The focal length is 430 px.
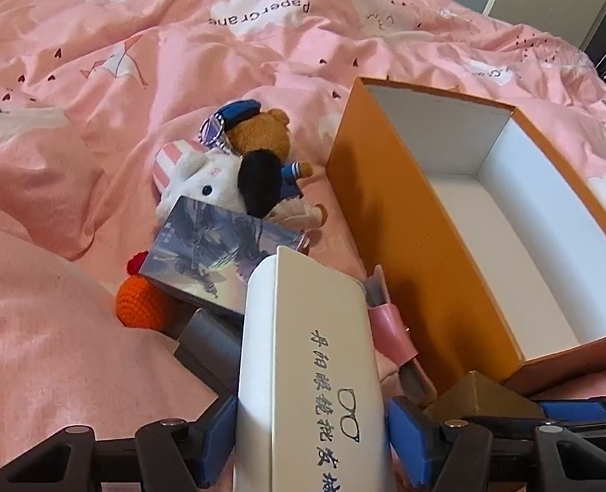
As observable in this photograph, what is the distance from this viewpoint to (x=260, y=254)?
0.246 meters

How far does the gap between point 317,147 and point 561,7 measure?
2.280 meters

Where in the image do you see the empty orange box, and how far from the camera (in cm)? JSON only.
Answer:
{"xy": [391, 216], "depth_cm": 33.7}

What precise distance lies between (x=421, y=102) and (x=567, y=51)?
3.770 ft

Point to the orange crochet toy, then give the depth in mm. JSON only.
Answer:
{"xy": [141, 308], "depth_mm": 261}

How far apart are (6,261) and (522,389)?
0.314m

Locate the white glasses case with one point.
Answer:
(312, 377)

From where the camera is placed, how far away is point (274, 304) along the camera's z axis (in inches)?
6.04

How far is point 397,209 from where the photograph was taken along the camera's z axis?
12.94 inches

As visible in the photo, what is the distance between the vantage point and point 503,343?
220mm

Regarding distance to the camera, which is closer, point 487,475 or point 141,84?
point 487,475

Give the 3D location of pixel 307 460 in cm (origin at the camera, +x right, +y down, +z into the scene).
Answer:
(0.1, 6.2, 11.5)

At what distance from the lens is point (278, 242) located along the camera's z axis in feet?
0.814

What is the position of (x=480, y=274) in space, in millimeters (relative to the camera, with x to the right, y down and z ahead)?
(105, 15, 242)

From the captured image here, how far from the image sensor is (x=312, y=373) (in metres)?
0.139

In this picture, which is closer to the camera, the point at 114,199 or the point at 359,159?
the point at 114,199

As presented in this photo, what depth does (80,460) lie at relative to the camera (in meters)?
0.073

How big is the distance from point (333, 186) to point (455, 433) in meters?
0.364

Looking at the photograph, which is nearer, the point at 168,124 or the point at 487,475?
the point at 487,475

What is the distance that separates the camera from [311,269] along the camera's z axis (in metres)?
0.174
